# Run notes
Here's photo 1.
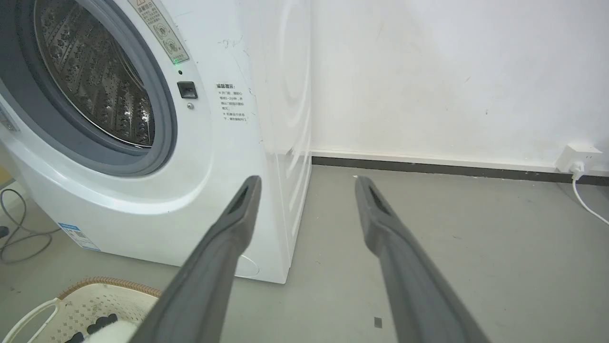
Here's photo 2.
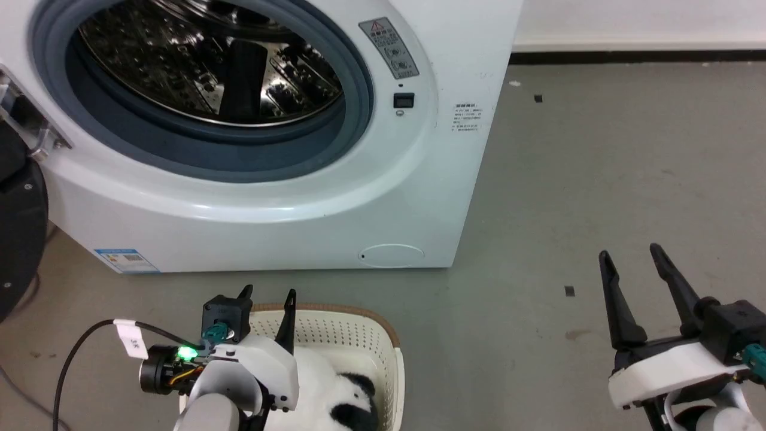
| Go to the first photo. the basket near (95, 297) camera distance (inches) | 18.1 |
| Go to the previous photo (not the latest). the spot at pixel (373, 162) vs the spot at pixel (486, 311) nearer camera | spot at pixel (486, 311) |
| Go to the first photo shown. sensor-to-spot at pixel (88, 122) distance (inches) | 19.4 |
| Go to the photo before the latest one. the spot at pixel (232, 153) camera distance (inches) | 13.1 |
